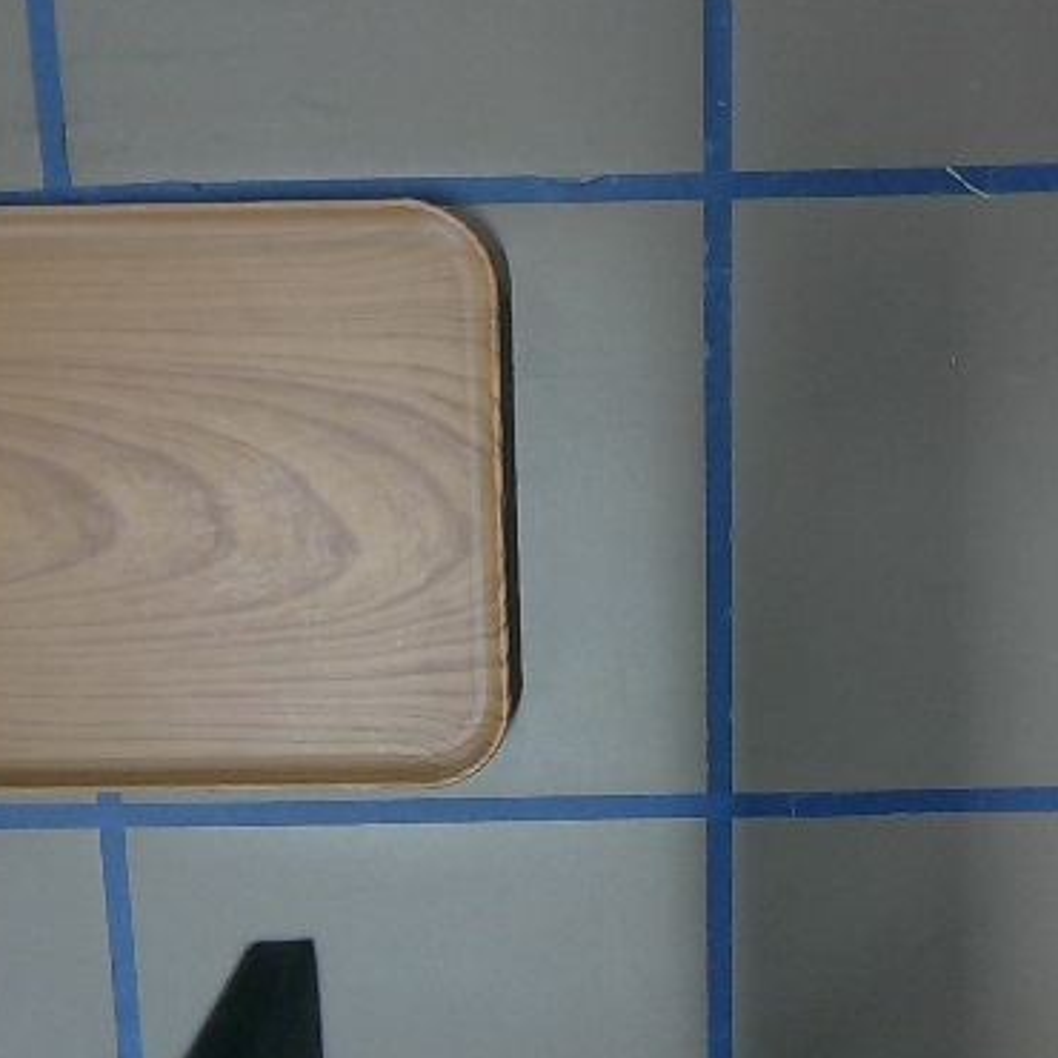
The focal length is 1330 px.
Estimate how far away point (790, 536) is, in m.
0.509
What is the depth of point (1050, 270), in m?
0.492
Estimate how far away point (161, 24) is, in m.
0.479
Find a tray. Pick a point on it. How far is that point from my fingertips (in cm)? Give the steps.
Where the fingertips would meet: pixel (713, 969), depth ≈ 16.0 cm
Tray: pixel (84, 496), depth ≈ 50.6 cm
Ahead = object depth - fingertip depth = 50.6 - 16.0 = 34.6 cm
Right of the fingertips ≈ -21.3 cm
Down from the fingertips ≈ -5.7 cm
Total distance = sqrt(ahead^2 + right^2 + down^2) = sqrt(34.6^2 + (-21.3)^2 + (-5.7)^2) = 41.0 cm
